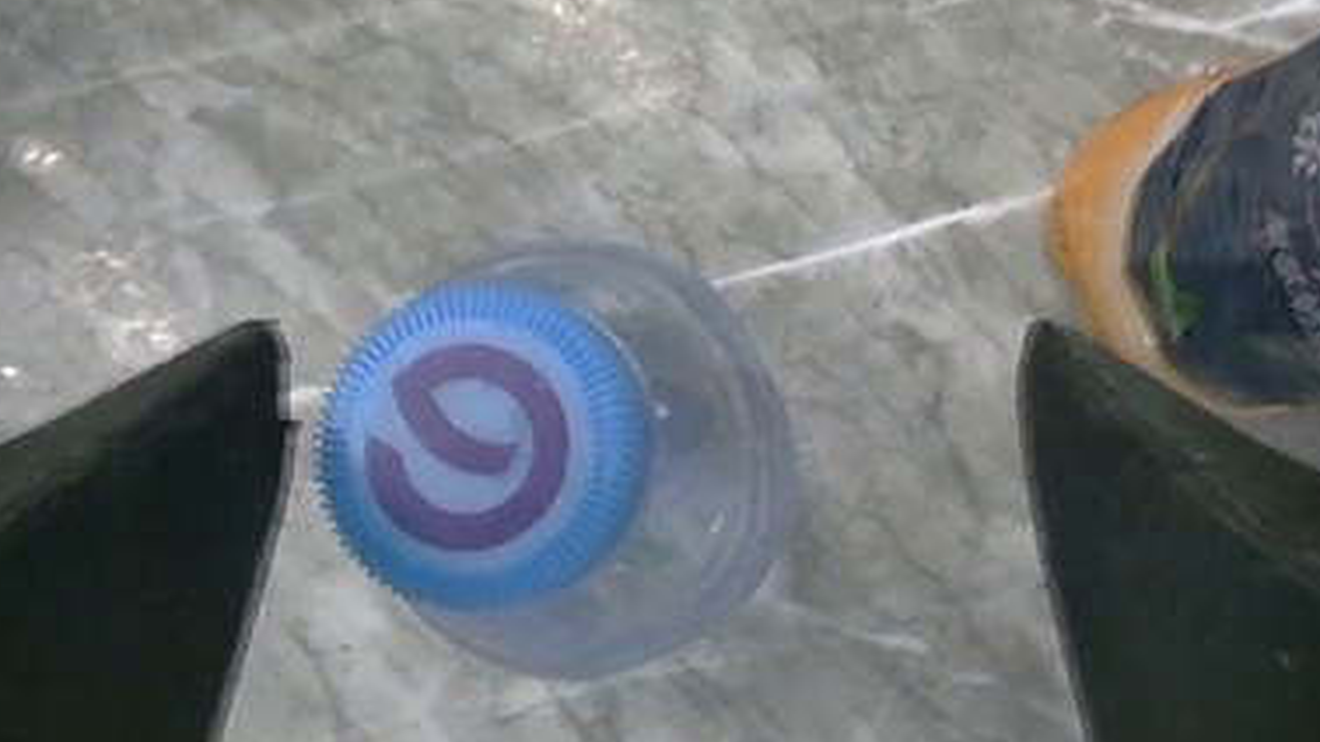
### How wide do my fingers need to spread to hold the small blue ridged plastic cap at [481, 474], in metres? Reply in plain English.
Just about 0.032 meters.

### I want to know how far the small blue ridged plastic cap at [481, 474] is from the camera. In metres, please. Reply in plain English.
0.128 meters, roughly.

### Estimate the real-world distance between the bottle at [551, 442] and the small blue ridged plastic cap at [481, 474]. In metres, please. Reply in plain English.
I get 0.007 meters.

